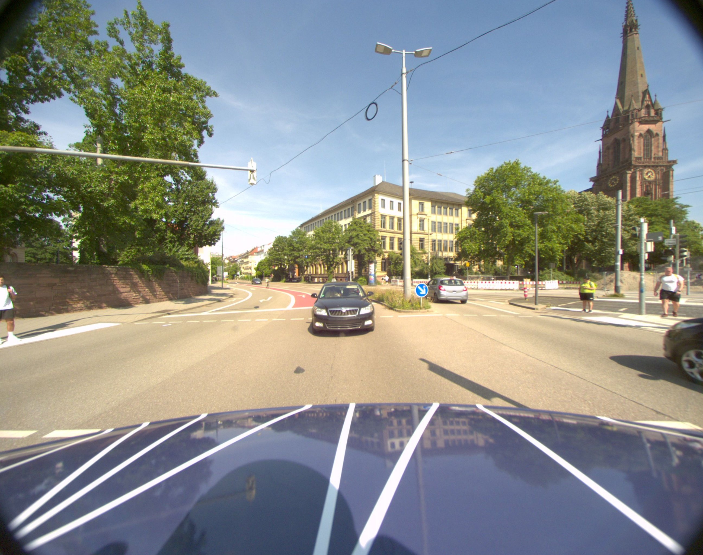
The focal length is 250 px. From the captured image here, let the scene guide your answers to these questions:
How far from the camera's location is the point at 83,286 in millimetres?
12352

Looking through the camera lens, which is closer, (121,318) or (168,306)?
(121,318)

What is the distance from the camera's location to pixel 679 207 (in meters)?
50.7

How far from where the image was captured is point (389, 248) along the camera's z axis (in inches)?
2114

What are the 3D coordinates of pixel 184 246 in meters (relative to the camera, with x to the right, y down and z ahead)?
(-20.21, -4.02, 29.66)

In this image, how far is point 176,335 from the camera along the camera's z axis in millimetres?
8021

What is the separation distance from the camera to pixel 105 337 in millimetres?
8013

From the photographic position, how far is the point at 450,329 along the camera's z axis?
7.53 meters

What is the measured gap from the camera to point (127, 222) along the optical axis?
13748 millimetres

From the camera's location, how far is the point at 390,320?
30.5 feet

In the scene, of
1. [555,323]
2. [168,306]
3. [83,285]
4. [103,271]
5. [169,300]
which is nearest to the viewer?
[555,323]

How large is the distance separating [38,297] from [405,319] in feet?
51.9

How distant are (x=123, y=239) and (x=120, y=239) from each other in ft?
0.45

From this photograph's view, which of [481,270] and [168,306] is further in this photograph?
[481,270]

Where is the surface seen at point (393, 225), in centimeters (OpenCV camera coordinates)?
(905, -1228, 5489)

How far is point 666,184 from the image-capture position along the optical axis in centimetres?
6884

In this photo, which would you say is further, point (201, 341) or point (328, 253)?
point (328, 253)

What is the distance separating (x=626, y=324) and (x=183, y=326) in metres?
15.9

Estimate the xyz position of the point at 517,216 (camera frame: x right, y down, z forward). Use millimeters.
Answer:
(24573, -9472, 36826)

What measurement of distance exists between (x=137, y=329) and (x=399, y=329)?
9.68 meters

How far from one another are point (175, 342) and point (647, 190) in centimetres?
11130

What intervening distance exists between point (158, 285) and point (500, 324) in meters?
20.4

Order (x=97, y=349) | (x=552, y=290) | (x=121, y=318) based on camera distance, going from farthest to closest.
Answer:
1. (x=552, y=290)
2. (x=121, y=318)
3. (x=97, y=349)
